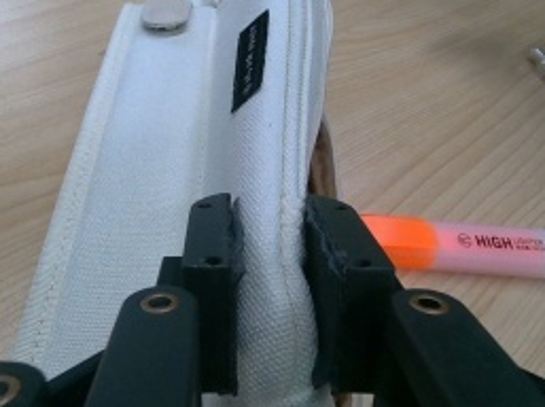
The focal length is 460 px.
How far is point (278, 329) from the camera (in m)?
0.10
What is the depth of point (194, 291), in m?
0.08
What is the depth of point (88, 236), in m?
0.19
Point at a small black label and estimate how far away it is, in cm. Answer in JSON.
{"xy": [253, 37], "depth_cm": 16.4}
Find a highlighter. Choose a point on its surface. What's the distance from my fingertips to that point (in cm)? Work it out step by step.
Where the fingertips would meet: pixel (280, 250), depth ≈ 11.2 cm
Highlighter: pixel (425, 246), depth ≈ 21.0 cm
Forward = object depth − fingertip depth = 21.0 − 11.2 = 9.8 cm
Right of the fingertips ≈ 7.5 cm
Down from the fingertips ≈ 0.0 cm
Distance = √(forward² + right² + down²) = √(9.8² + 7.5² + 0.0²) = 12.3 cm
